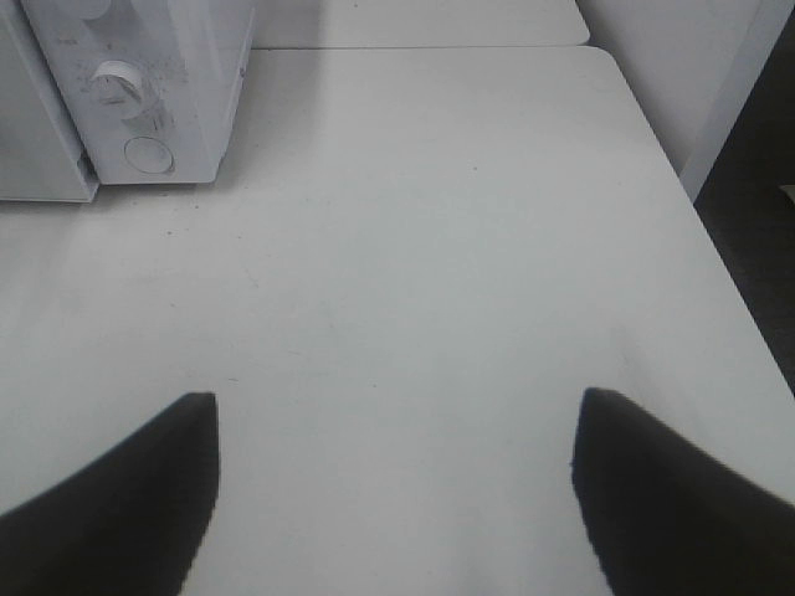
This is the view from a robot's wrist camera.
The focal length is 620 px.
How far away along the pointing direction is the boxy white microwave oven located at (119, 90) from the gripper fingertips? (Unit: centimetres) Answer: That'd be 35.0cm.
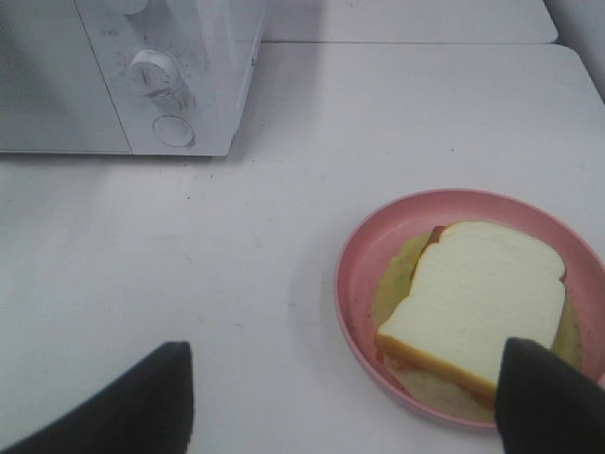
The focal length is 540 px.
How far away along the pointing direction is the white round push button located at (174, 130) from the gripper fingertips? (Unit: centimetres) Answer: That'd be 40.3cm.
